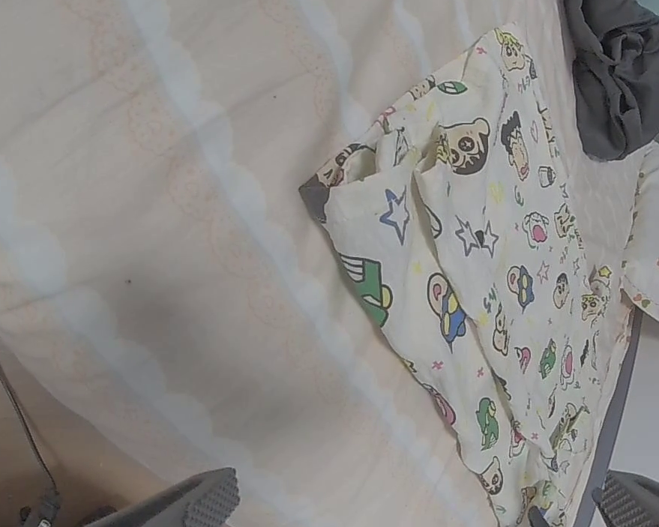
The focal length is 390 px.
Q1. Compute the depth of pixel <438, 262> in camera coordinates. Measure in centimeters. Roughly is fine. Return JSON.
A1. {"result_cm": 22}

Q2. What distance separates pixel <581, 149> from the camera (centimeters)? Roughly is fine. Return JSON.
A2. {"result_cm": 48}

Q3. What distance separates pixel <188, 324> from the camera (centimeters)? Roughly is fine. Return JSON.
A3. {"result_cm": 15}

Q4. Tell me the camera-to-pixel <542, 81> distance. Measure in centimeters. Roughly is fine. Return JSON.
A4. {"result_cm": 38}

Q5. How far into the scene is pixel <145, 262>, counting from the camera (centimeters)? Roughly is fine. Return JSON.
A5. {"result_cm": 14}

